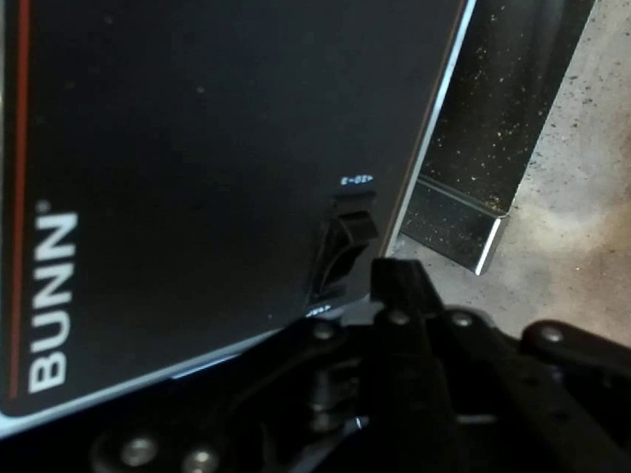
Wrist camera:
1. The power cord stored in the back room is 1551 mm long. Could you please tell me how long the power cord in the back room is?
The power cord is 1551 mm long.
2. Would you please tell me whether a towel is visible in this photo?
No, there isn't one.
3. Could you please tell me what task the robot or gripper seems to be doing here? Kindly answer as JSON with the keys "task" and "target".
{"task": "reaching to flip or press a switch", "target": "black rocker switch on the BUNN machine"}
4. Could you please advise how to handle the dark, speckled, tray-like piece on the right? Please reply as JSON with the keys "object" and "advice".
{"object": "dark, speckled, tray-like piece", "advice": "Keep it level and move it slowly so that the loose specks don't spill, and take care around its edges."}
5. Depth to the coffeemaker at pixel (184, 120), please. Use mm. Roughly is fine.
124
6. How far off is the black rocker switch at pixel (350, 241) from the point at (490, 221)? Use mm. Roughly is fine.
151
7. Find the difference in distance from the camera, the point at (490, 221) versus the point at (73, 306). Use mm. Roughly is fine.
182
